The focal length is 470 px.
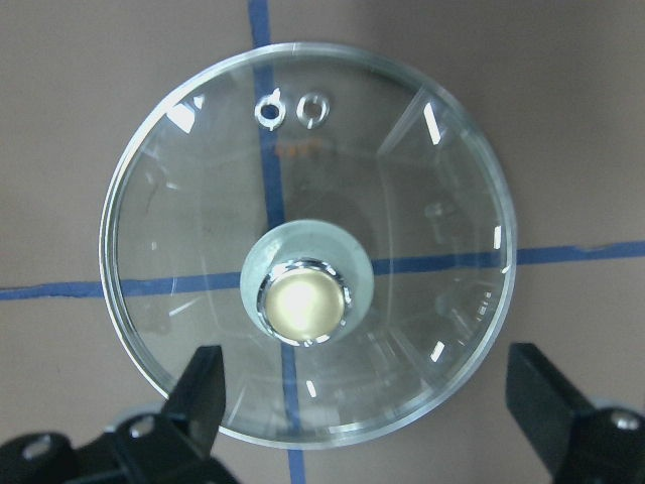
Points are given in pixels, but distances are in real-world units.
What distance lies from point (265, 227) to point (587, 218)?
174mm

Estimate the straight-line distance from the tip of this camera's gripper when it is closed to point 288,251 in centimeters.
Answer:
7.3

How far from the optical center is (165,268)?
258mm

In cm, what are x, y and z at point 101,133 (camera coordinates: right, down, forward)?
(-11.7, -5.5, 24.1)

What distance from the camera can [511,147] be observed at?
9.68 inches

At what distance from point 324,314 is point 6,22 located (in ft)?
0.683

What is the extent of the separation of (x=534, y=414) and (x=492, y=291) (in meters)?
0.146

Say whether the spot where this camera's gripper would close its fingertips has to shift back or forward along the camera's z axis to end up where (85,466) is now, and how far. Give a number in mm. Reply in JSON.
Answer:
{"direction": "back", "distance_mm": 63}

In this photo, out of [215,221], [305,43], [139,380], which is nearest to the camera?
[305,43]

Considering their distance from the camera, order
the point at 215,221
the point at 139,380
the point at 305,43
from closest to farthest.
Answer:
the point at 305,43
the point at 215,221
the point at 139,380

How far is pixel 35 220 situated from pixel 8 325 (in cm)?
6.6

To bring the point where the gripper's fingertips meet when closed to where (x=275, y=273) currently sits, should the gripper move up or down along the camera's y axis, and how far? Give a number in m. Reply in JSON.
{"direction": "up", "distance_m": 0.024}

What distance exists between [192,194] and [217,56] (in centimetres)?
7.0

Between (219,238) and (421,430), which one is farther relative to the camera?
(421,430)

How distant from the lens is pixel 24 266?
10.16 inches

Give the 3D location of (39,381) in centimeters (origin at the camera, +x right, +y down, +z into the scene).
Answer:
(-17.1, 8.3, 27.6)

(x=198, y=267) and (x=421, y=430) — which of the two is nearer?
(x=198, y=267)

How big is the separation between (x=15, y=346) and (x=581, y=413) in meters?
0.289

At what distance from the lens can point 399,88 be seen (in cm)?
23.7

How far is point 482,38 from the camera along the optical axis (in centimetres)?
23.2

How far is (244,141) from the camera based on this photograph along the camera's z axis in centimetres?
24.3

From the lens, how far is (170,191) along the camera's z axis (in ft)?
0.815

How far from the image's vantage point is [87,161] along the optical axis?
244mm

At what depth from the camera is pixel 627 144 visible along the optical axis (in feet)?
0.808

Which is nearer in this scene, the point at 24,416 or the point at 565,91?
the point at 565,91

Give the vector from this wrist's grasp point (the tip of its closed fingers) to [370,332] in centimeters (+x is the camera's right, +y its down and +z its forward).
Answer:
(1.1, 1.4, 11.1)

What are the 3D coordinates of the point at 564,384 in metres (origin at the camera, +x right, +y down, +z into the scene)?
(0.058, 0.036, 0.116)
